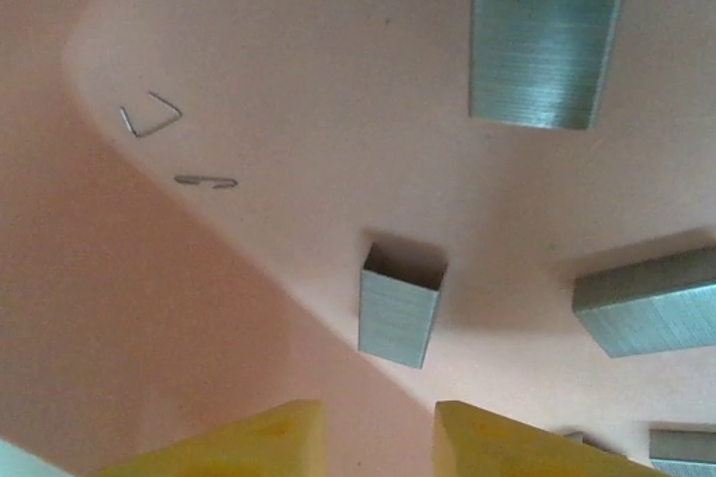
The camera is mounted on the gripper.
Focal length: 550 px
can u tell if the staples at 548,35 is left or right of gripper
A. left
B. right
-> B. right
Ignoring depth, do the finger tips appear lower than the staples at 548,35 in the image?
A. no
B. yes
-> B. yes
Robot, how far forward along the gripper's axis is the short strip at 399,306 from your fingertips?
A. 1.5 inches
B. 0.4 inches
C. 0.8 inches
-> B. 0.4 inches
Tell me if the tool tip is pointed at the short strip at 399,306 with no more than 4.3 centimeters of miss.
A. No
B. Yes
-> B. Yes
